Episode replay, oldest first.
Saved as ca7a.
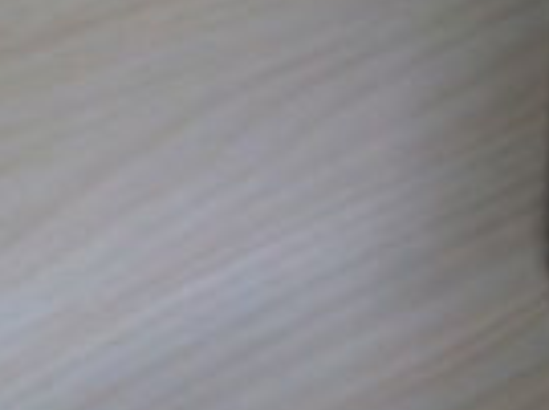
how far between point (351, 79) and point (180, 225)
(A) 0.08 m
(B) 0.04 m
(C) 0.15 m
(A)
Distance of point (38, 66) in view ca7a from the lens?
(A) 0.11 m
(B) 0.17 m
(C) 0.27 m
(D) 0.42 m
(C)
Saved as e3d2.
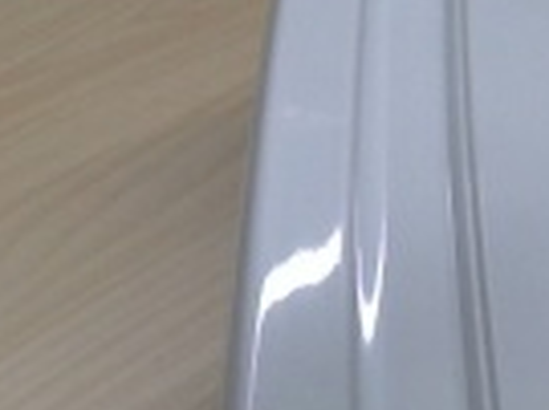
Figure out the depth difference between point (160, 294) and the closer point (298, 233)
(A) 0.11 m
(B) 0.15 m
(B)
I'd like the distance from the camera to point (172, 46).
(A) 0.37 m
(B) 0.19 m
(A)
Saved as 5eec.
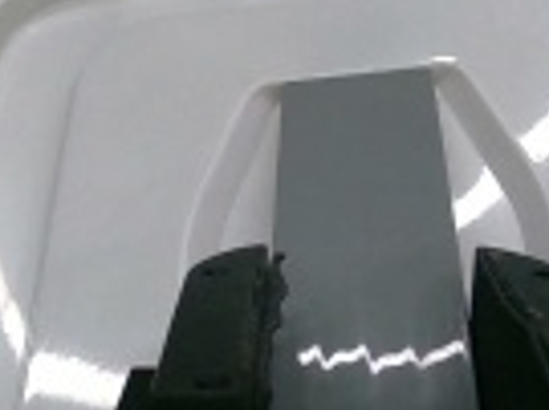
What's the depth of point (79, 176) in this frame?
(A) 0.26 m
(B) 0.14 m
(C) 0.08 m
(B)
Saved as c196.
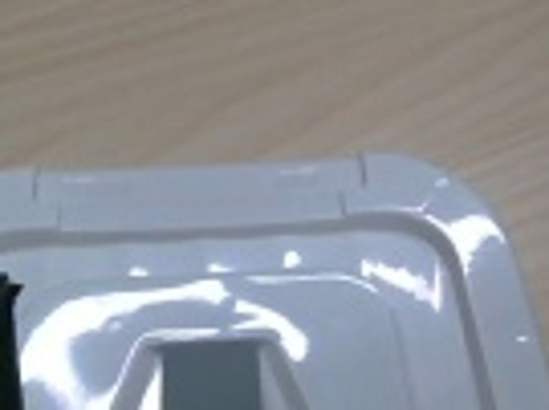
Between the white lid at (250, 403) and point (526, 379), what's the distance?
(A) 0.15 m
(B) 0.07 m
(B)
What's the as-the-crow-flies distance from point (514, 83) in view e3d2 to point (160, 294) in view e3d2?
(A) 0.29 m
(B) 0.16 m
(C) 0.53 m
(B)
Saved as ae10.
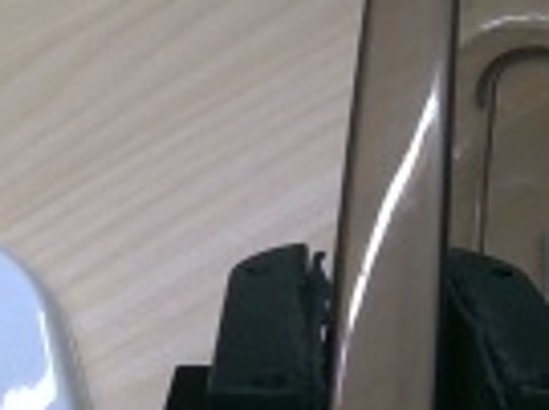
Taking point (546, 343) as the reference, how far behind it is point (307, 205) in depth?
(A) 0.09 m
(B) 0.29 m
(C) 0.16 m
(C)
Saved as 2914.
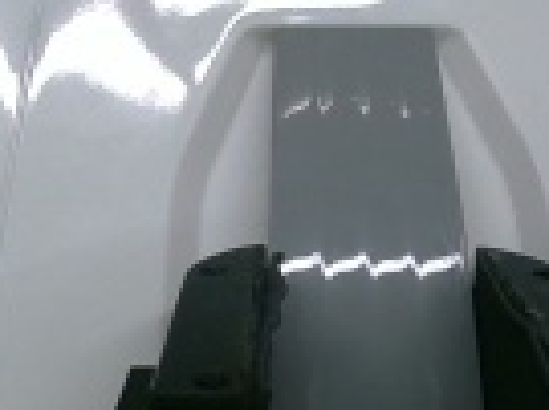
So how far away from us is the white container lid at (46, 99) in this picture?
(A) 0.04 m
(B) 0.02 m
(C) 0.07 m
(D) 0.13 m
(D)
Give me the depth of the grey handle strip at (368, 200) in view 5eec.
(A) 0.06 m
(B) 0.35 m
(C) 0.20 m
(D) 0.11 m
(D)
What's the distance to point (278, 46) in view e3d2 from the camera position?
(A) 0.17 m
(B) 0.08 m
(A)
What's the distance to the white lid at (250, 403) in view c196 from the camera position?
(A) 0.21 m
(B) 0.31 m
(A)
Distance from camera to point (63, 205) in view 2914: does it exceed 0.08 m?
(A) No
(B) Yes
(B)
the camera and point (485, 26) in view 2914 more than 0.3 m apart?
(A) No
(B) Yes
(A)
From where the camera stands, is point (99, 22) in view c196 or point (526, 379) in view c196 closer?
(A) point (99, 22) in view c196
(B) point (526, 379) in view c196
(B)
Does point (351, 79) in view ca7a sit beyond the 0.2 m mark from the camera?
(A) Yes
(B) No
(A)
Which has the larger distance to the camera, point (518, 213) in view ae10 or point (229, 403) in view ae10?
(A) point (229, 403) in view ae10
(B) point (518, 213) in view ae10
(B)
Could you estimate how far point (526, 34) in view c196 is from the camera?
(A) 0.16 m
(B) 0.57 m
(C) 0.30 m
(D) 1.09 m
(C)
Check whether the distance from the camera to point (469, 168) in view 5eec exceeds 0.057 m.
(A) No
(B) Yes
(B)
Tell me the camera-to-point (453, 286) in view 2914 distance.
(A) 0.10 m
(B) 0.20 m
(A)
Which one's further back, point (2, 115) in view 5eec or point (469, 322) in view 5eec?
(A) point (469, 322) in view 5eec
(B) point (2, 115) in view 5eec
(B)
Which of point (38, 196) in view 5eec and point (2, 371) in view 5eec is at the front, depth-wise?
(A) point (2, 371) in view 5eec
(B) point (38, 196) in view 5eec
(A)
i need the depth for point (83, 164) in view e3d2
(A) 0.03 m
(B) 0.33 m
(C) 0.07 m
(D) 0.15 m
(B)
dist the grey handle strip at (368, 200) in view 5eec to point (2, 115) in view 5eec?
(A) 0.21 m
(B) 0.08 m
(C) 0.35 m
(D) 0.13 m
(B)
